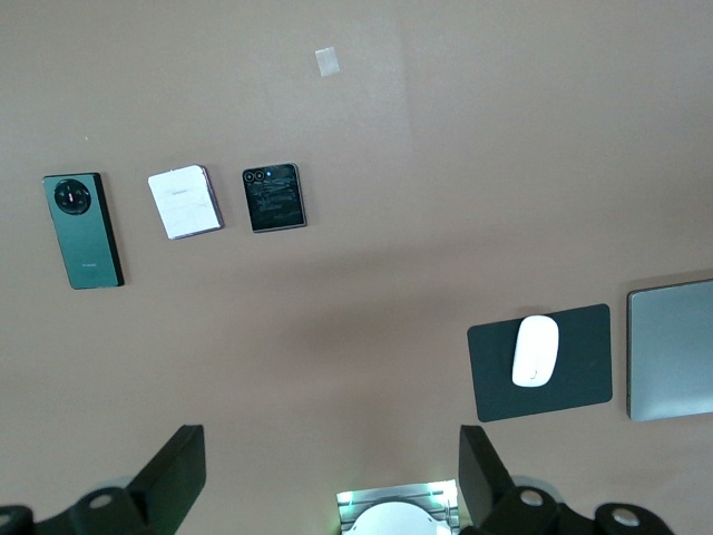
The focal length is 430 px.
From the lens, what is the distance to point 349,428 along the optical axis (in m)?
0.670

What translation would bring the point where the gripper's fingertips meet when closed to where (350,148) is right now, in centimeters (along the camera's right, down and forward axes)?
(-0.2, -22.2, 39.4)

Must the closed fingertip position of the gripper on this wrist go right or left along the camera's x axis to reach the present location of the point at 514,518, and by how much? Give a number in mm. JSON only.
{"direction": "right", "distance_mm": 45}

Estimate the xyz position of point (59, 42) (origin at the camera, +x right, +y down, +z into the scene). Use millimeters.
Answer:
(-367, -280, 524)

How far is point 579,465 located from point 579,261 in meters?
0.342

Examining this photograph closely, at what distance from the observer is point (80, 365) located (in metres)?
0.642

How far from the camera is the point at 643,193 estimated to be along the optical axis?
572 mm

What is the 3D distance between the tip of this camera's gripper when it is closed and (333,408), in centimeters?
51.8

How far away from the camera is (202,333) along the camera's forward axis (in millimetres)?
628

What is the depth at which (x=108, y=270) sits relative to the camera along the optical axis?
592mm

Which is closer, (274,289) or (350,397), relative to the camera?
(274,289)

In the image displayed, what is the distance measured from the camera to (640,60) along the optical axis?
0.527m

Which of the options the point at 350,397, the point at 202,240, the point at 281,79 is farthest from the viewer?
the point at 350,397

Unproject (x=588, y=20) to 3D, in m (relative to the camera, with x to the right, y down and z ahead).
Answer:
(0.276, -0.303, 0.515)

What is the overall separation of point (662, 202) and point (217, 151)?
59.5 cm

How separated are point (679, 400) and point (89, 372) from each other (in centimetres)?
89.3

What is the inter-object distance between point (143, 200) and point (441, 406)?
1.709 ft

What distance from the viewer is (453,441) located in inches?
26.62

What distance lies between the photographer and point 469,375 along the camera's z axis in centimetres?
64.5

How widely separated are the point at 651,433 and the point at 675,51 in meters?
0.547

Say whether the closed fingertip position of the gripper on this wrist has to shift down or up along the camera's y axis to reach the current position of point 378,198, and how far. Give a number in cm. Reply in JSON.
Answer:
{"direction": "up", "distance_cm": 16.0}

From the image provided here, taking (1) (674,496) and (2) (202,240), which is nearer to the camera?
(2) (202,240)

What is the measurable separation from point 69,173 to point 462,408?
0.647 m

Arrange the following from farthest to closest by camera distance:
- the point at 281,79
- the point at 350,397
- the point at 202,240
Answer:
the point at 350,397 → the point at 202,240 → the point at 281,79

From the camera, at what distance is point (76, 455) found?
2.245 feet

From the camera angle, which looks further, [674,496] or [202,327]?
[674,496]

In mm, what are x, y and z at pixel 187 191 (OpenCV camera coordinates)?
(-223, -105, 558)
